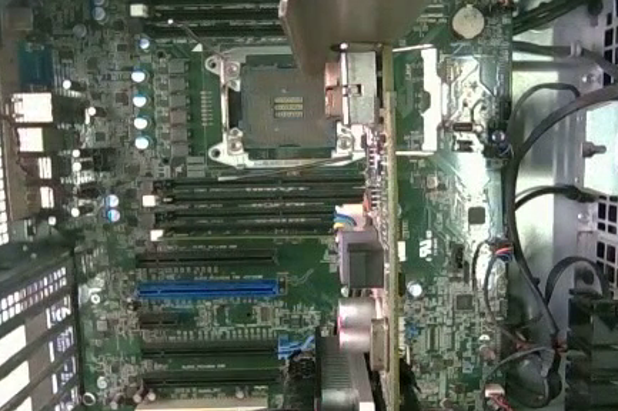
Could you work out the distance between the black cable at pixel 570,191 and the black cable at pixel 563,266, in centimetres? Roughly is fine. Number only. 5
